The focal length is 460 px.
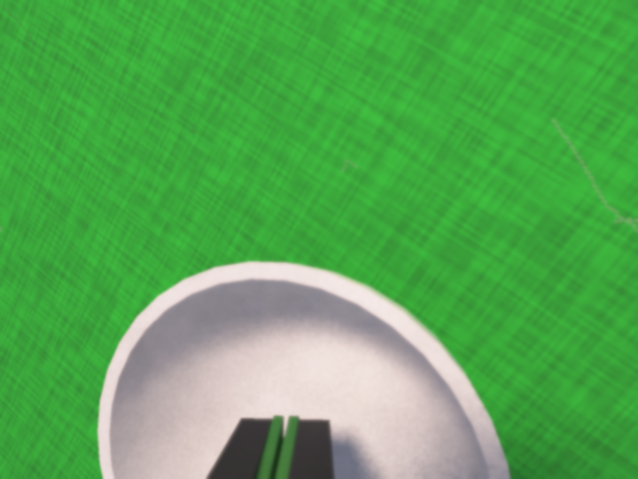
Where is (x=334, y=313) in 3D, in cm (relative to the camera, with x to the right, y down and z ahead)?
(0.3, 1.6, 10.1)

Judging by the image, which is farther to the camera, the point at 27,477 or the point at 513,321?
the point at 27,477

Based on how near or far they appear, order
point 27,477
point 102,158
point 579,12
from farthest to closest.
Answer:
point 27,477, point 102,158, point 579,12

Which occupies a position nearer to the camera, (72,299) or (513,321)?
(513,321)

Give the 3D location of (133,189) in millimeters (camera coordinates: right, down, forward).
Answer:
(-50, -14, 125)

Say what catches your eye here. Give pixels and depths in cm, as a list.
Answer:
- bowl (288, 368): 11.1 cm

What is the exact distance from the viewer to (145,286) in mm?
127

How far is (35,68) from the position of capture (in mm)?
132

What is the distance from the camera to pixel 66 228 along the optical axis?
134mm

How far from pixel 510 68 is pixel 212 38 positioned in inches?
2.74

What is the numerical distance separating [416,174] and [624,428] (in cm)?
6.6

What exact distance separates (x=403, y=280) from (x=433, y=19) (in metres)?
0.056

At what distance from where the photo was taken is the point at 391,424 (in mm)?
104

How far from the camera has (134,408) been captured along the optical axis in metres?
0.102

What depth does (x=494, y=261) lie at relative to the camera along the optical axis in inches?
3.82

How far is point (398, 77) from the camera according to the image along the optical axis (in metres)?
0.100

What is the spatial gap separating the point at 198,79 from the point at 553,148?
0.083 meters

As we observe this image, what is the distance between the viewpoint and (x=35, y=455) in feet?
0.484
